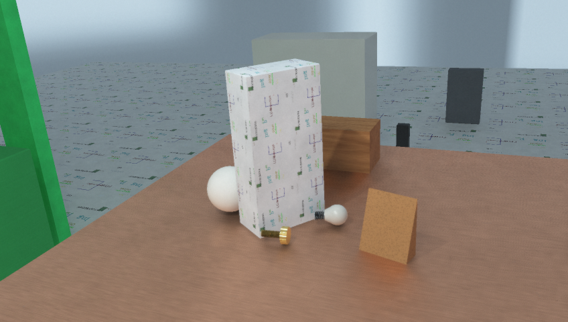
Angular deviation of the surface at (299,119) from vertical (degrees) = 0
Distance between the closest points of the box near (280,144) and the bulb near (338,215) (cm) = 0.5
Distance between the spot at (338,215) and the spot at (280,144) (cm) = 10.5
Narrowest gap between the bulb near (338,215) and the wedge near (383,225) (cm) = 4.0
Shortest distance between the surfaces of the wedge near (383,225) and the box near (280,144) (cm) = 7.6
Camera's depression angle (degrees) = 21
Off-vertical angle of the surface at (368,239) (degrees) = 19
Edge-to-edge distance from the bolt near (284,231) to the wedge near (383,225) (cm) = 7.5
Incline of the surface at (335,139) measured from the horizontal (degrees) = 90
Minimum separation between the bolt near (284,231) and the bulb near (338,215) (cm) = 3.7
